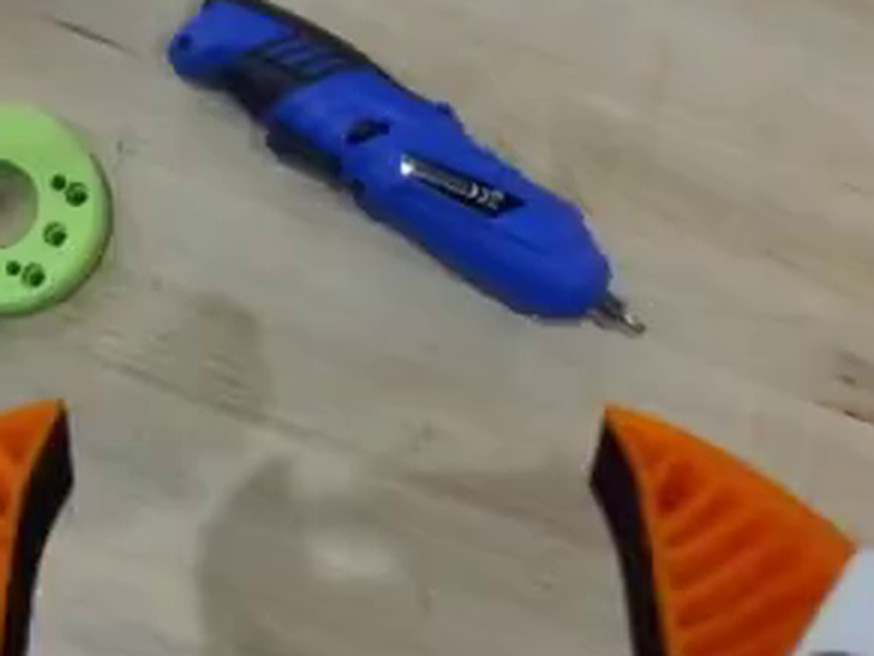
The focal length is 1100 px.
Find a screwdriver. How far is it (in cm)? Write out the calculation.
Location: (390, 154)
Endpoints: (190, 15), (627, 309)
Span in the image = sqrt((627 - 190)^2 + (309 - 15)^2) = 527 px
True span: about 22.0 cm
Depth = focal length * true span / span in the image = 1100 * 22.0 / 527 = 45.9 cm
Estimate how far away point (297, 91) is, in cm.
43.9
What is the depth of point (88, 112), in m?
0.47
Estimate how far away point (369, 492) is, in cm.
45.8
